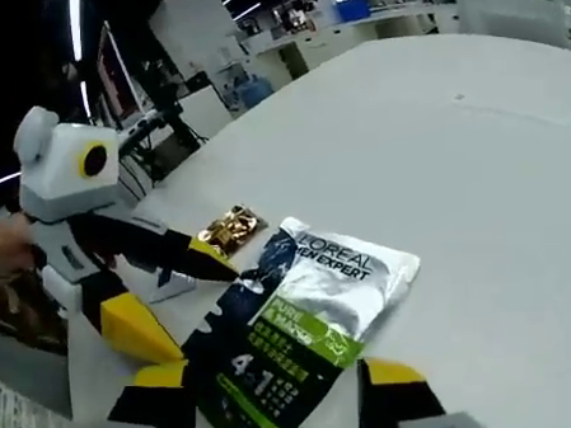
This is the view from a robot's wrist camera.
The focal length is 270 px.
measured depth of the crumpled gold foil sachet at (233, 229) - 25 cm.
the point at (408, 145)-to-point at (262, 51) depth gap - 266 cm.
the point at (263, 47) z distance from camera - 301 cm.
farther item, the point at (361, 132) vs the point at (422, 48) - The point at (422, 48).
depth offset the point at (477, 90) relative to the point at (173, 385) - 19 cm.
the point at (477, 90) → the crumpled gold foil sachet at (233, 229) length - 36 cm.
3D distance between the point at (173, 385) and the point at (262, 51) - 353 cm.
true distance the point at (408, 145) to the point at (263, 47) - 350 cm.
